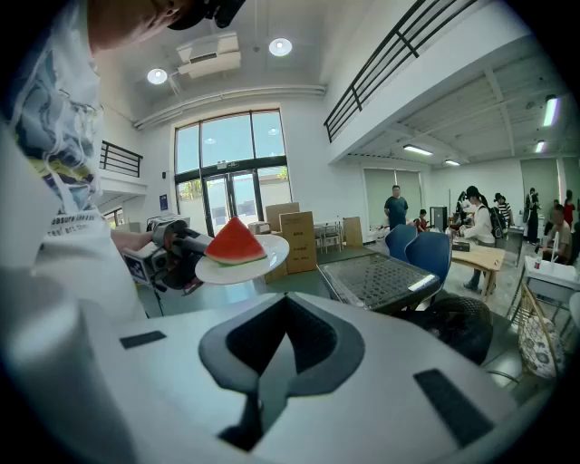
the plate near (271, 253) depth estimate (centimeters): 21
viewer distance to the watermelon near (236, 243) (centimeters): 20
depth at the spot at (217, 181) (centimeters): 379
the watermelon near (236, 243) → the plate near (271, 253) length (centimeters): 6
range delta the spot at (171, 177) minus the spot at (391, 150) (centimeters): 56
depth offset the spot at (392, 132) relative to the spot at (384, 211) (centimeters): -95
